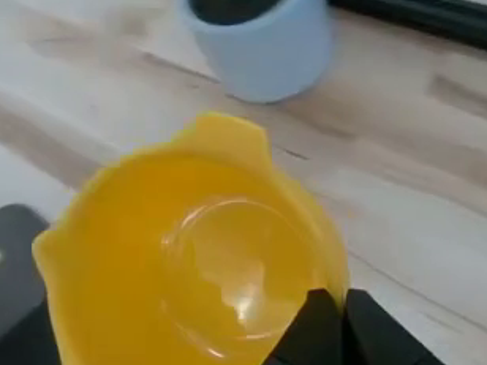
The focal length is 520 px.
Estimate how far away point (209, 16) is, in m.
0.333
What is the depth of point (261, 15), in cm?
31.9
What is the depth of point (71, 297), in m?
0.130
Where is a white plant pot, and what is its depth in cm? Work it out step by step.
Location: (266, 52)
Edges: (199, 45), (326, 6)
Apparent span = sqrt((326 - 199)**2 + (45 - 6)**2) = 133 px
Real span ~ 9.0 cm
Depth = focal length * real span / apparent span = 520 * 9.0 / 133 = 35.2 cm
